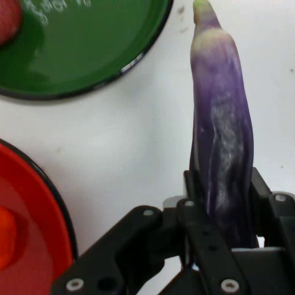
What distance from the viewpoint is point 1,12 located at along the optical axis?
1.029ft

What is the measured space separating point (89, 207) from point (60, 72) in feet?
0.406

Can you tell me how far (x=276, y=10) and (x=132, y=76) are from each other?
0.143 meters

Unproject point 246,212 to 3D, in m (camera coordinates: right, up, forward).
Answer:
(0.045, -0.029, 0.167)

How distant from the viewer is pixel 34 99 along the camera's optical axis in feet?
1.070

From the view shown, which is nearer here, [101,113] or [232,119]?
[232,119]

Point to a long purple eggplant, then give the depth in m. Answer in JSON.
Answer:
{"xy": [222, 135], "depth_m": 0.168}

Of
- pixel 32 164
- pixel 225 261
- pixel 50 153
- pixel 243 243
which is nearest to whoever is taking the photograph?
pixel 225 261

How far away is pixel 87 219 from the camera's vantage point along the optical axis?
315 millimetres

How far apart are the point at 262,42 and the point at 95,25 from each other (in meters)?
0.152

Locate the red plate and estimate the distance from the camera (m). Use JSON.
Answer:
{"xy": [8, 184], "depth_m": 0.319}

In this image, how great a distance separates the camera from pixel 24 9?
35.3 centimetres

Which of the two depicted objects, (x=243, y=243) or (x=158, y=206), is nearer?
(x=243, y=243)

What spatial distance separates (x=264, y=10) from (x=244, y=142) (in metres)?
0.215

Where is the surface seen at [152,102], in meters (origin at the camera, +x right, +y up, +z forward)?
(0.005, 0.040, 0.328)

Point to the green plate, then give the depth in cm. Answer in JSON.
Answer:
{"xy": [88, 61], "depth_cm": 33.8}

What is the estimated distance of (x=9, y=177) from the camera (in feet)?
1.032

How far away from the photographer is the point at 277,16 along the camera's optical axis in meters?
0.332

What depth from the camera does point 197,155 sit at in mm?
175

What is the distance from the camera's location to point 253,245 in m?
0.166
